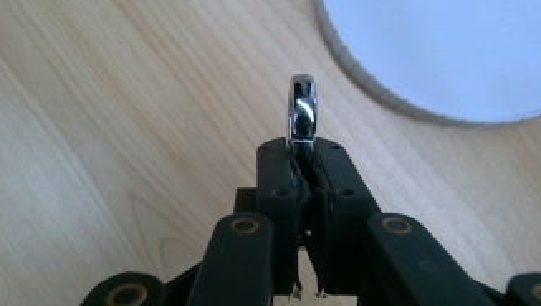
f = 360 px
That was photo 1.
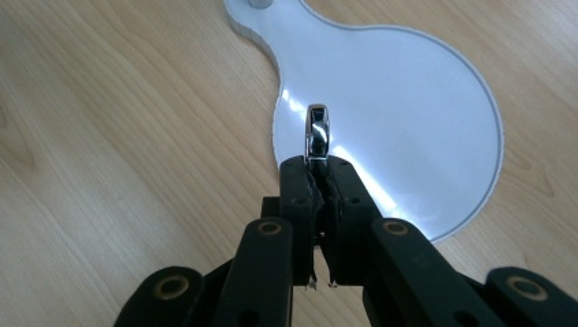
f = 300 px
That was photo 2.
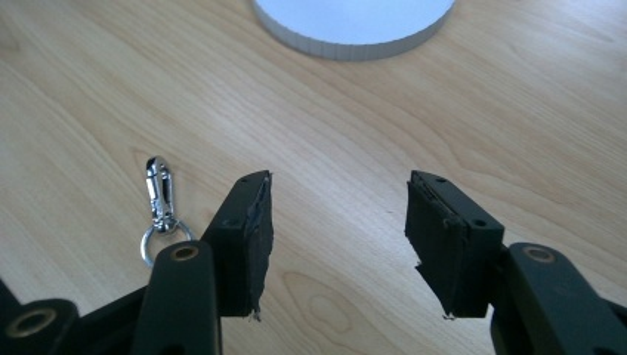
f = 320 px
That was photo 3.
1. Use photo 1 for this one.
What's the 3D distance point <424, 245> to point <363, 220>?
Just about 15mm.
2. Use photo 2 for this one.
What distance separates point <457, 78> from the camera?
I'd say 226mm.
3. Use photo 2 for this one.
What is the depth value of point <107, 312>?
Depth: 210mm.
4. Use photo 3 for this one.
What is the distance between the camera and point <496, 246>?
The depth is 70mm.
